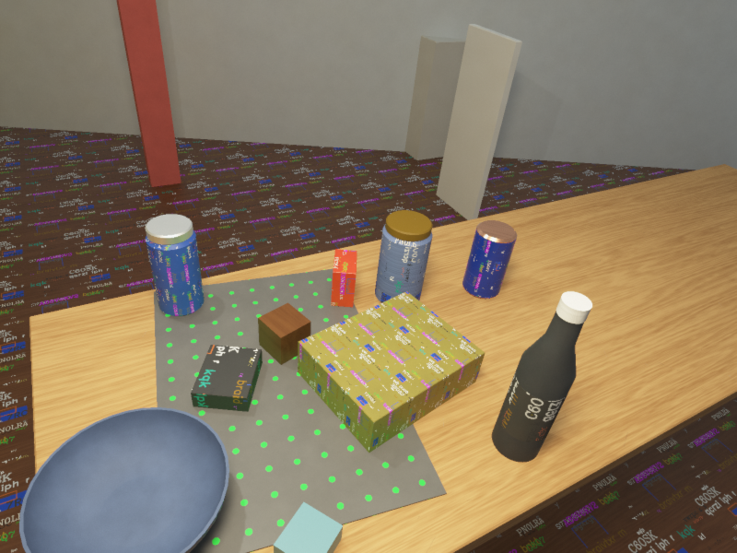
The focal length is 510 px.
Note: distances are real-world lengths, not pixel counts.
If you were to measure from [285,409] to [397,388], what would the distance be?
0.149 m

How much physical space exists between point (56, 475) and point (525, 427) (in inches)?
19.74

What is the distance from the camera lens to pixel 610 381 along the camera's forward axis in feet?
2.438

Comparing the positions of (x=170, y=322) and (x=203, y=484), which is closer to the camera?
(x=203, y=484)

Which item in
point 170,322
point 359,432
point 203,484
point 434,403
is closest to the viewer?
point 203,484

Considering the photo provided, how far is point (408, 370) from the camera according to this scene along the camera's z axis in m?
0.639

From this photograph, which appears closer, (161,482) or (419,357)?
(161,482)

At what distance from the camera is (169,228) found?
0.693 m

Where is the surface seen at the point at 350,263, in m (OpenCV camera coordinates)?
(-0.028, -0.021, 0.798)

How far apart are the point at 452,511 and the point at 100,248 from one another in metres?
2.007

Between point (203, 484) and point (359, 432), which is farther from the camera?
point (359, 432)

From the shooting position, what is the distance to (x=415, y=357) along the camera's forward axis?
2.160ft

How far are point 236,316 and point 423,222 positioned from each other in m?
0.319

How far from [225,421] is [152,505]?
0.402 feet

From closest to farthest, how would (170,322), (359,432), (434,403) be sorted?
1. (359,432)
2. (434,403)
3. (170,322)

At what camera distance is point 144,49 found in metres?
2.202

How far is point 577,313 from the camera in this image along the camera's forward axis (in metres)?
0.496

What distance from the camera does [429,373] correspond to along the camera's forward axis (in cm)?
63.7

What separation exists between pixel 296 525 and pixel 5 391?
142.9cm

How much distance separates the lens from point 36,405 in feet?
2.030

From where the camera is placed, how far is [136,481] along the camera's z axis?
547 millimetres

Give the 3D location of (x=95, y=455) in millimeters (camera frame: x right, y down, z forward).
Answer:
(-295, 193, 547)

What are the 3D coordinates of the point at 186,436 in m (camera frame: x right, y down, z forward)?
(-0.205, 0.180, 0.571)
